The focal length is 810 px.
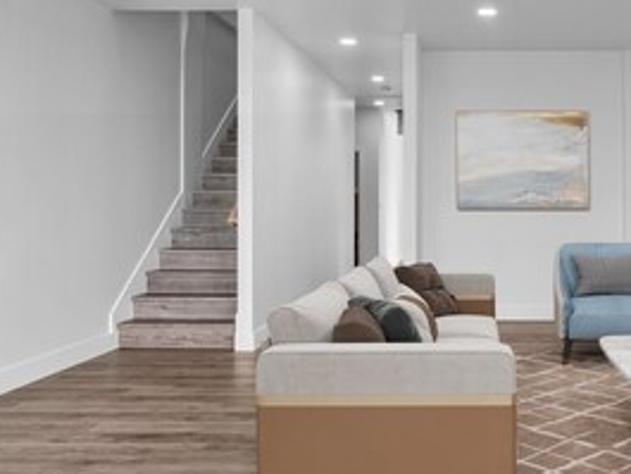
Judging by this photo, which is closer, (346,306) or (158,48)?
(346,306)

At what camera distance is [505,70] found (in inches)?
317

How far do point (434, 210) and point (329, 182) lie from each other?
6.46ft

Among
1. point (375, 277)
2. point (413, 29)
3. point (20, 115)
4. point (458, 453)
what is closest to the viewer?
point (458, 453)

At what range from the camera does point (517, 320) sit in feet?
26.4

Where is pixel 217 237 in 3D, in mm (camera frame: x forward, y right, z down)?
(7966, -869, -8)

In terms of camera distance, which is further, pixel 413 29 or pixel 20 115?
pixel 413 29

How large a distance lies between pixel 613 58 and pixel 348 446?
6.44 m

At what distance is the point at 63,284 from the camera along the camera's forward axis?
640 centimetres

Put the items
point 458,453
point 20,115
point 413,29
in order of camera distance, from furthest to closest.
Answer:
1. point 413,29
2. point 20,115
3. point 458,453

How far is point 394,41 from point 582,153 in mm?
2207

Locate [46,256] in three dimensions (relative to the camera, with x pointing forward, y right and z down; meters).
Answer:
(6.17, -1.83, 0.12)

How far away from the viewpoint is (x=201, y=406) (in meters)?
5.13

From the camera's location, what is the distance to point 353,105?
11.7 m

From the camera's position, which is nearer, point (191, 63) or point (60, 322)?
point (60, 322)

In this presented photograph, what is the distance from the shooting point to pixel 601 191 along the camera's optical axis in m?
7.87

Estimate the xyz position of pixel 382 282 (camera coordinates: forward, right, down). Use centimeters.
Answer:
(477, 41, 26)

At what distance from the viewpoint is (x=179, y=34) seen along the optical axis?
818 cm

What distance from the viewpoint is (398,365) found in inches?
103

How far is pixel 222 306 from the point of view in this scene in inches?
291

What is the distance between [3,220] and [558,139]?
505 cm

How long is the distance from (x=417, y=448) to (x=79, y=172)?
4.60 metres

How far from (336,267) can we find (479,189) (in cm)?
295
